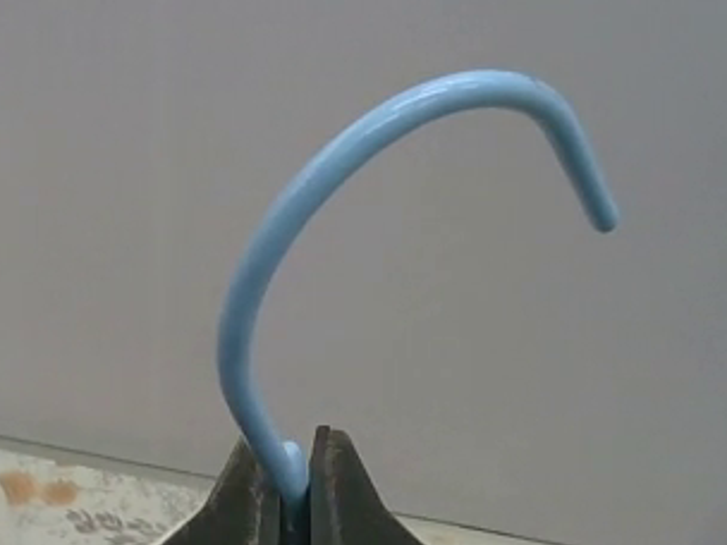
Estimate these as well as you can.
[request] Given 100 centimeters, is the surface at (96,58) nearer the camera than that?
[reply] yes
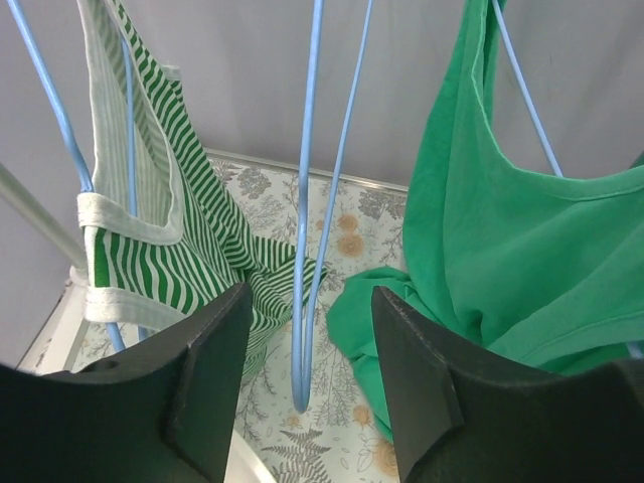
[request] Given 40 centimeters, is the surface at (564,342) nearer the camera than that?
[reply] yes
